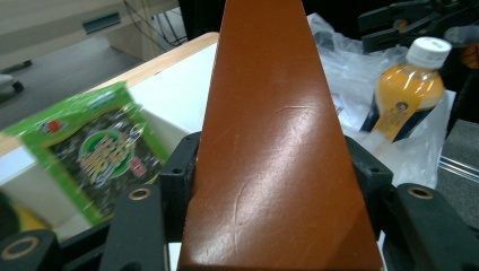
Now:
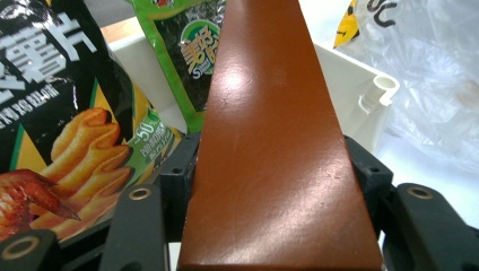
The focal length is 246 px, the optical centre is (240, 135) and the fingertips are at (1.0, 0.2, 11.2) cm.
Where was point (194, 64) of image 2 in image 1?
[97, 173]
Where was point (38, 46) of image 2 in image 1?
out of view
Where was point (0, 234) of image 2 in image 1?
out of view
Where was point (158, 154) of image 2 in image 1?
out of view
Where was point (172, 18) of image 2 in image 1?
[68, 139]
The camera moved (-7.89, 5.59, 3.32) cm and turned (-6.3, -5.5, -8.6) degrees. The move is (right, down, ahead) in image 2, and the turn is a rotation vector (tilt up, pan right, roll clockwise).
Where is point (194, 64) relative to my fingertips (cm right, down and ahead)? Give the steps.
Match in image 1: (97, 173)
Lens distortion: small
Corrected for the turn = (97, 173) rotated by (6.3, 5.5, 8.6) degrees = (126, 126)
Parallax in x = 126 - 194 = -68 px
Pixels from centre = 126 - 240 = -114 px
Depth = (focal length · move right - pixels from centre · move ahead) / parallax = (246 · (-7.89) - (-114) · 3.32) / (-68) = (-1940.94 - (-378.48)) / (-68) = -1562.46 / (-68) = 23.0 cm
Right of the camera = (x - centre x) · depth / focal length = (194 - 240) · 23.0 / 246 = -4.3 cm
Down from the camera = (y - centre y) · depth / focal length = (64 - 135) · 23.0 / 246 = -6.6 cm
Offset = (right, down, depth) - fingertips = (-4.3, -6.6, 23.0) - (1.0, 0.2, 11.2) = (-5.3, -6.8, 11.8) cm
Would the fingertips close on that exact spot? no
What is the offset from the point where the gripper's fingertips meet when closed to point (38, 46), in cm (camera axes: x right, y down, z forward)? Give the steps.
Match in image 1: out of view, so can't triangulate
Estimated depth ≈ 12.7 cm
Right of the camera = (x - centre x) · depth / focal length = (38 - 240) · 12.7 / 246 = -10.4 cm
Down from the camera = (y - centre y) · depth / focal length = (46 - 135) · 12.7 / 246 = -4.6 cm
Offset = (right, down, depth) - fingertips = (-10.4, -4.6, 12.7) - (1.0, 0.2, 11.2) = (-11.4, -4.8, 1.5) cm
Would the fingertips close on that exact spot? no
